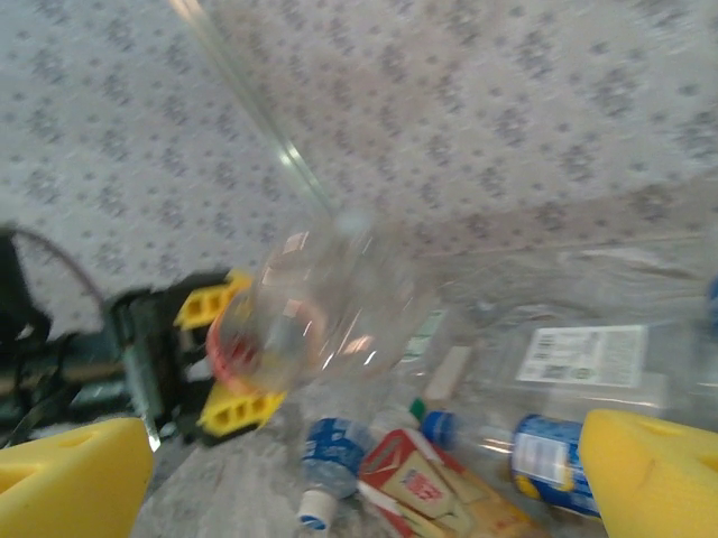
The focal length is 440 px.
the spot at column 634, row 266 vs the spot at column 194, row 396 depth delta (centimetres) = 17.3
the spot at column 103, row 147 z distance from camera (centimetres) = 65.1
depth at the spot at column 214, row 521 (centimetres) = 49.7
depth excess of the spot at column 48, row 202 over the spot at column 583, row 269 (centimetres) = 11.2
